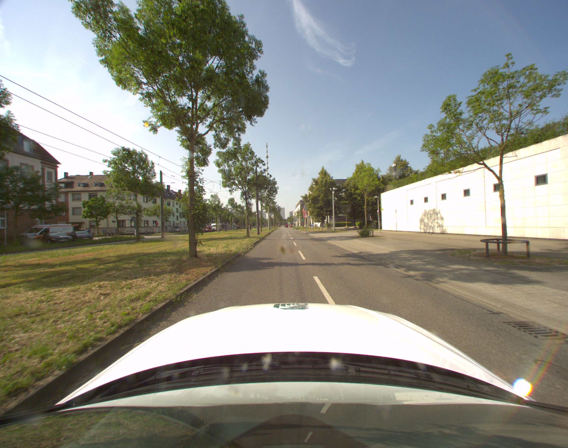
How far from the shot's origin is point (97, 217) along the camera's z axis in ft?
157

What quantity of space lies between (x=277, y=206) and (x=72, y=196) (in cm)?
5226

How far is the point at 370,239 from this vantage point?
17251 mm

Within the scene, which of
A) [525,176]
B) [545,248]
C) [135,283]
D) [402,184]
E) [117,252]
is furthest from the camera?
[402,184]

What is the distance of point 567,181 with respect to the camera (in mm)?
10983

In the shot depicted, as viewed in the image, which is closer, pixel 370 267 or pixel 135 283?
pixel 135 283

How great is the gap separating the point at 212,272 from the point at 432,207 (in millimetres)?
22271

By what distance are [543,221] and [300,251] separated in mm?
13947

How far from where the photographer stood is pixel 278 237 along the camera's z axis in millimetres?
23501

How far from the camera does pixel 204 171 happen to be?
8479 mm

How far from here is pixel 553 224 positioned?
11656 millimetres

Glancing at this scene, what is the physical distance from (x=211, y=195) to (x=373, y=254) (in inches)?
1662

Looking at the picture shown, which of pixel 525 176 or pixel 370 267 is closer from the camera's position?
pixel 370 267

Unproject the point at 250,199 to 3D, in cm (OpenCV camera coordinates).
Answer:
(-377, -228, 2143)

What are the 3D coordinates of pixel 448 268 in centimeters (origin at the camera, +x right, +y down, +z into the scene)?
(497, 141, 658)

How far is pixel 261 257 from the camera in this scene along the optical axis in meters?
9.65

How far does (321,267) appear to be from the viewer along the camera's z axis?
24.4ft

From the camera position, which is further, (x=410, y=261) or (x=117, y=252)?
(x=117, y=252)

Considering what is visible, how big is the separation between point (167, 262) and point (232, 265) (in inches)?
92.5

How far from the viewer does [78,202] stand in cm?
4796

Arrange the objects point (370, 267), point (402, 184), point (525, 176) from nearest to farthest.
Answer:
point (370, 267) → point (525, 176) → point (402, 184)

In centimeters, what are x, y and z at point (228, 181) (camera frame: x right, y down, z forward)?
(-536, -365, 1908)

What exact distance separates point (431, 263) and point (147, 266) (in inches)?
386
